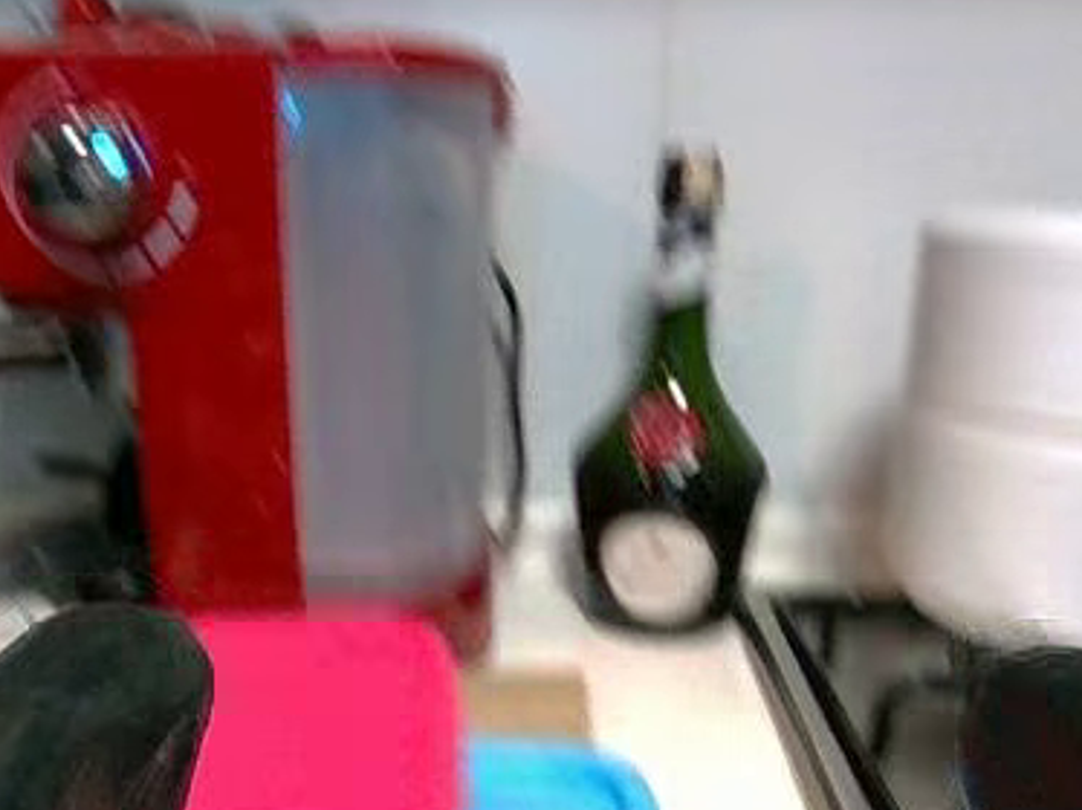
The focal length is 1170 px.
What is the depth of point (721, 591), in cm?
55.5
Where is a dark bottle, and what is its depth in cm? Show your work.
Position in the image: (669, 475)
Edges: (671, 151), (671, 629)
Apparent size = 629 - 151 = 478 px
True size ≈ 21.9 cm
Depth = focal length · true size / apparent size = 1170 · 21.9 / 478 = 53.6 cm
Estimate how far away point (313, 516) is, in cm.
46.1
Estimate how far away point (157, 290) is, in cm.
43.3
